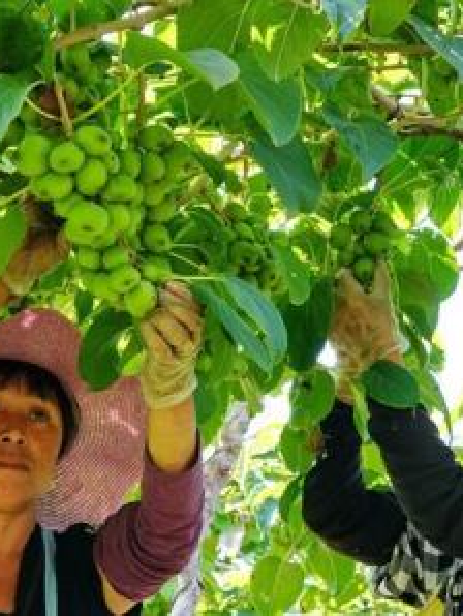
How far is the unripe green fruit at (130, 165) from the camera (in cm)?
277.9
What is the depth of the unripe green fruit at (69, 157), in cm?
271.0
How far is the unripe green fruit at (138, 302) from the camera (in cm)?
284.4
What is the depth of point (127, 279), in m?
2.82
